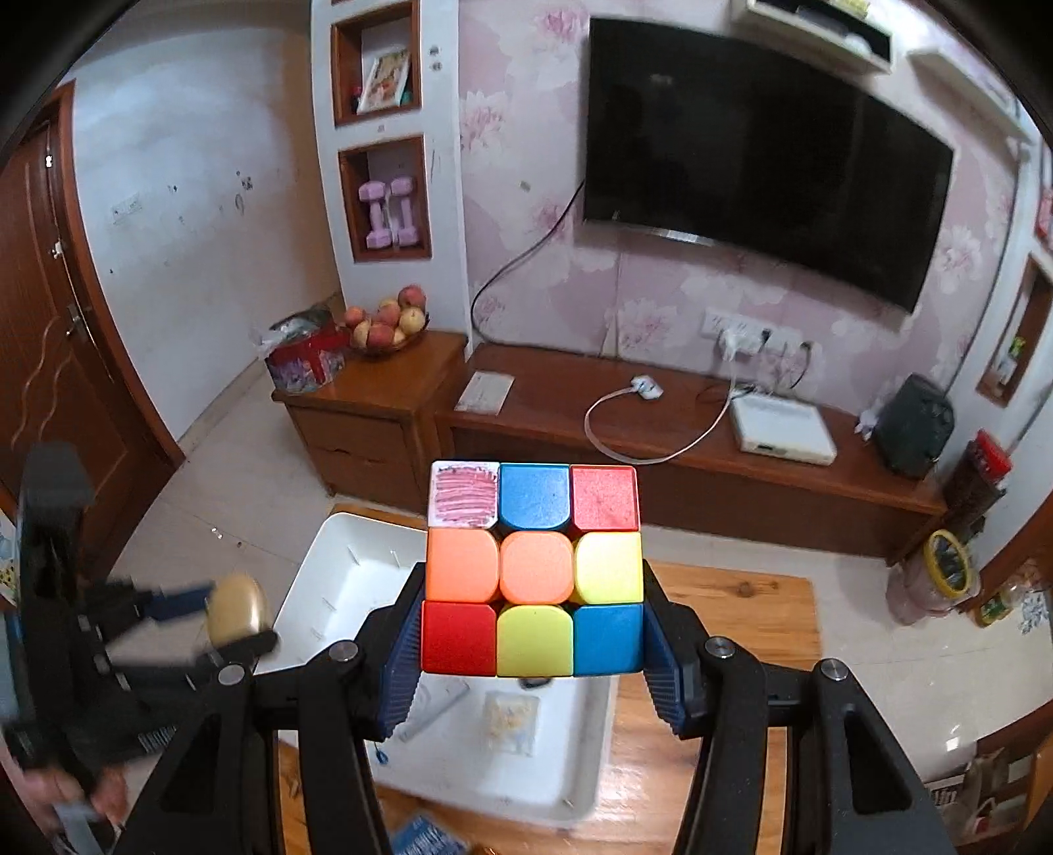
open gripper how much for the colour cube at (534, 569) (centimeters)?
Roughly 5.6 cm.

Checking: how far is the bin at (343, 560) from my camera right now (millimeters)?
The bin at (343, 560) sits about 411 mm away.

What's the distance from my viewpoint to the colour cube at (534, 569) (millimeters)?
Somewhere near 100 mm.

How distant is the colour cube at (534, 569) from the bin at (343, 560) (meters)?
Around 0.385 m.

